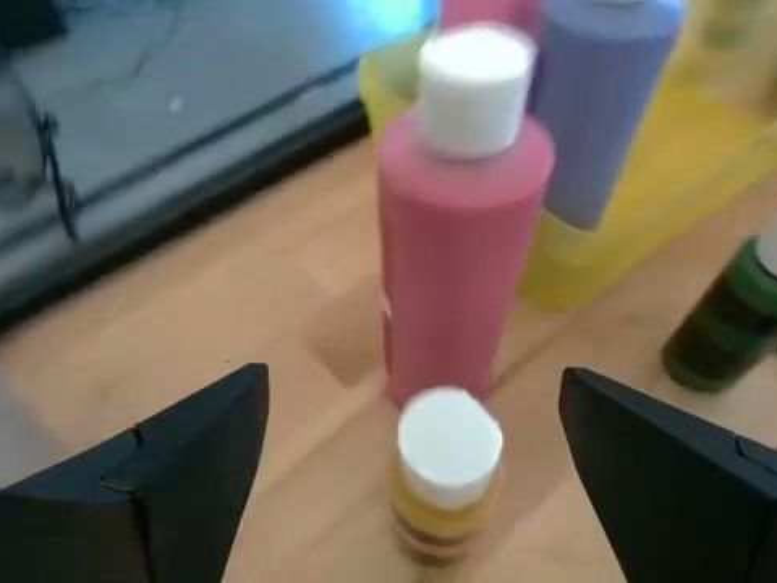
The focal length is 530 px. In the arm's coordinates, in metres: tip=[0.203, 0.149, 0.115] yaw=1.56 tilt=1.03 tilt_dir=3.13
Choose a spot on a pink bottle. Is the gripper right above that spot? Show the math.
Pink bottle: pixel (465, 151)
Where the gripper would land: (404, 448)
Offset right in the image ~ 0.016 m
Offset up in the image ~ 0.060 m
Image right, in the arm's axes = (cos(yaw), sin(yaw)) = (cos(1.56), sin(1.56)) = (0.011, 1.000)
Image up, in the arm's axes = (-sin(yaw), cos(yaw)) = (-1.000, 0.011)
Move = offset right * image right + offset up * image up = 0.016 * (0.011, 1.000) + 0.060 * (-1.000, 0.011) = (-0.060, 0.017) m
New position = tip + move = (0.203, 0.149) + (-0.060, 0.017) = (0.143, 0.166) m
Length of the move = sqrt((-0.060)**2 + 0.017**2) = 0.062 m
Lined up (within 0.02 m)? 0.062 >= 0.02, so no
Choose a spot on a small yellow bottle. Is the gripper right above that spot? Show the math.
Small yellow bottle: pixel (447, 483)
Where the gripper would land: (404, 448)
Offset right in the image ~ 0.010 m
Offset up in the image ~ -0.009 m
Image right, in the arm's axes = (cos(yaw), sin(yaw)) = (cos(1.56), sin(1.56)) = (0.011, 1.000)
Image up, in the arm's axes = (-sin(yaw), cos(yaw)) = (-1.000, 0.011)
Move = offset right * image right + offset up * image up = 0.010 * (0.011, 1.000) + (-0.009) * (-1.000, 0.011) = (0.009, 0.010) m
New position = tip + move = (0.203, 0.149) + (0.009, 0.010) = (0.212, 0.159) m
Length of the move = sqrt(0.009**2 + 0.010**2) = 0.013 m
Lined up (within 0.02 m)? 0.013 < 0.02, so yes
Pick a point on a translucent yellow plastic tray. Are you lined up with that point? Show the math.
Translucent yellow plastic tray: pixel (742, 106)
Where the gripper would land: (404, 448)
Offset right in the image ~ 0.255 m
Offset up in the image ~ 0.279 m
Image right, in the arm's axes = (cos(yaw), sin(yaw)) = (cos(1.56), sin(1.56)) = (0.011, 1.000)
Image up, in the arm's axes = (-sin(yaw), cos(yaw)) = (-1.000, 0.011)
Move = offset right * image right + offset up * image up = 0.255 * (0.011, 1.000) + 0.279 * (-1.000, 0.011) = (-0.276, 0.258) m
New position = tip + move = (0.203, 0.149) + (-0.276, 0.258) = (-0.073, 0.407) m
Length of the move = sqrt((-0.276)**2 + 0.258**2) = 0.378 m
Lined up (within 0.02 m)? 0.378 >= 0.02, so no
